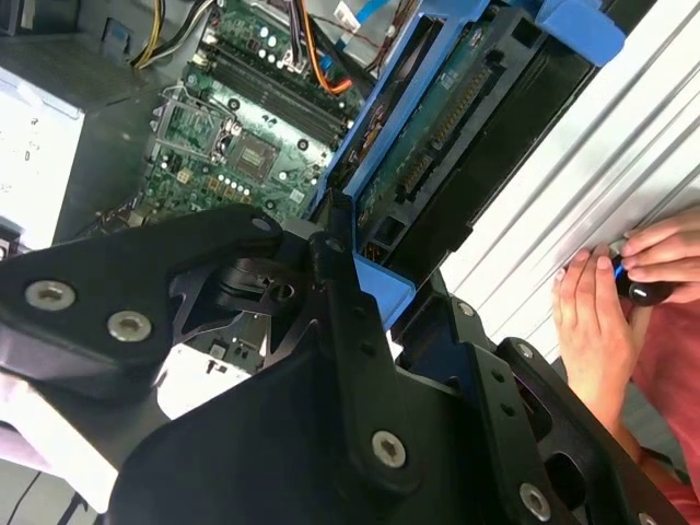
Judge whether the surface at (x=167, y=106) lies more than 53 centimeters away from the camera. (yes/no)
=> No.
The surface at (x=326, y=76) or the surface at (x=151, y=300): which one is nearer the camera? Answer in a sentence.
=> That's the surface at (x=151, y=300).
Range to the surface at (x=580, y=76) in centimetres? Answer in a sentence.
=> Its depth is about 10.4 centimeters.
In this picture, how far from the camera is the surface at (x=418, y=102) in centimetres? Answer in a sentence.
=> It's 13.8 centimeters away.
What is the distance between the camera and the surface at (x=605, y=202) in centimetres? Tell me briefly.
=> Looks like 45.8 centimeters.
what is distance of the surface at (x=346, y=459) to the camera
In centimetres, please. Tell me briefly.
=> Roughly 6.2 centimeters.
